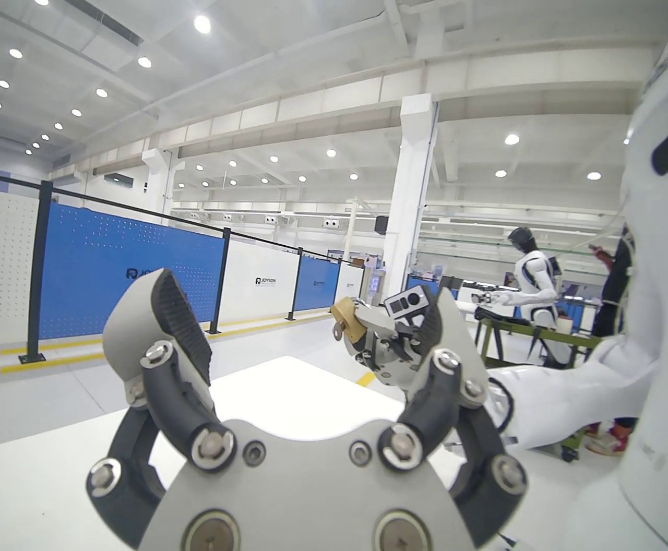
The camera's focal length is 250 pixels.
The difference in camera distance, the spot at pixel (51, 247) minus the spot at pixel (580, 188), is -3.85 m.
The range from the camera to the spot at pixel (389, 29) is 3.73 m.
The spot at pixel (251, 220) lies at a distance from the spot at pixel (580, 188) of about 8.79 m.
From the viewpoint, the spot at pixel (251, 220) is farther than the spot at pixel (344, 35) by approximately 4.19 m.
